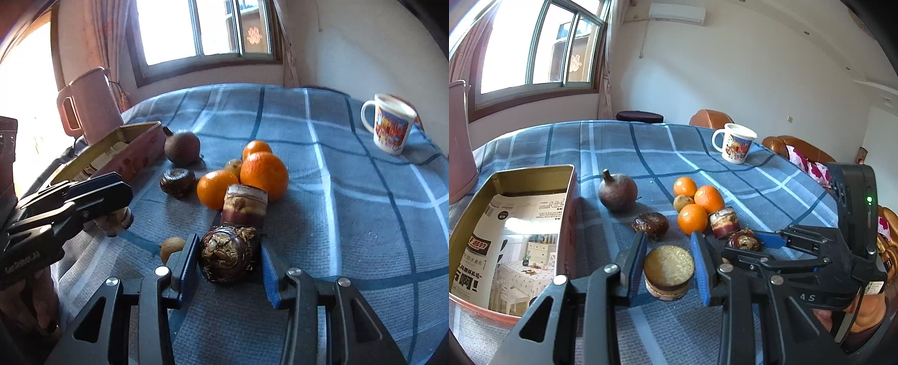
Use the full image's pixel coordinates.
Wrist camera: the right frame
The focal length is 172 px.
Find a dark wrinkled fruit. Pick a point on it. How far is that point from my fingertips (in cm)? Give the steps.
Where the fingertips would meet: at (668, 236), depth ≈ 13.1 cm
Dark wrinkled fruit: at (650, 226), depth ≈ 17.5 cm
Ahead = object depth - fingertip depth = 17.5 - 13.1 = 4.4 cm
Right of the fingertips ≈ -1.8 cm
Down from the fingertips ≈ 0.1 cm
Total distance = sqrt(ahead^2 + right^2 + down^2) = sqrt(4.4^2 + (-1.8)^2 + 0.1^2) = 4.8 cm
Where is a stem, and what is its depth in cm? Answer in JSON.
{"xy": [607, 176], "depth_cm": 18.9}
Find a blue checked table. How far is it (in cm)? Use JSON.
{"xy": [623, 146], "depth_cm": 37.2}
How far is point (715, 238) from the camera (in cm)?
19.2
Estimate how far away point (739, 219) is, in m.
0.244
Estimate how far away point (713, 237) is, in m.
0.204
